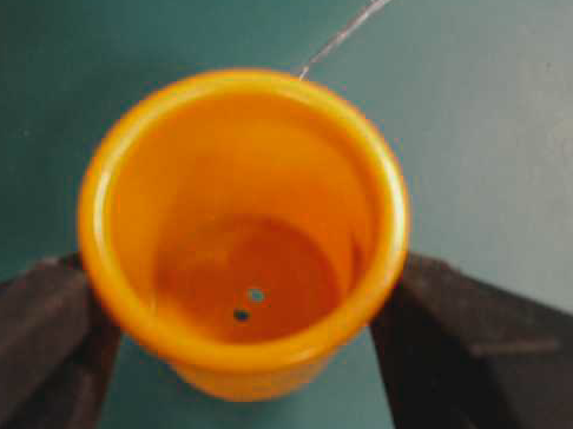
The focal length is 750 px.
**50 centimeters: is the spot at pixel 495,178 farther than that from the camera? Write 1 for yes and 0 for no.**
0

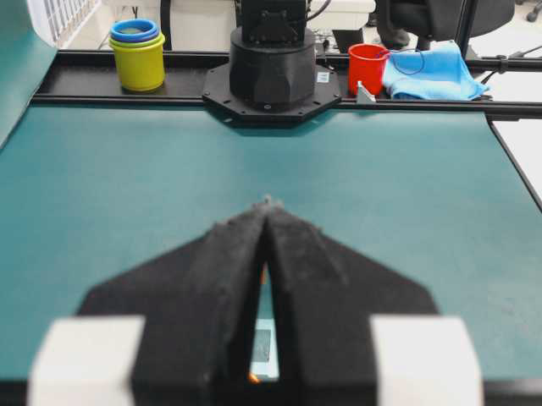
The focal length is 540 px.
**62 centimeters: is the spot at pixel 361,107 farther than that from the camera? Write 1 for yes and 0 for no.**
1

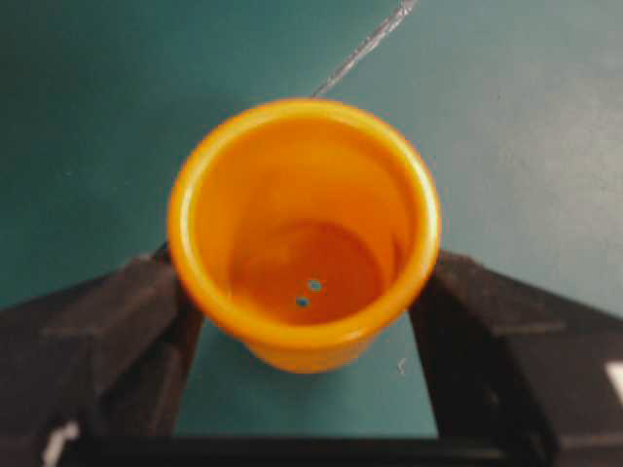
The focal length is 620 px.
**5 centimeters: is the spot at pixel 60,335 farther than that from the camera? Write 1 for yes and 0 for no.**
1

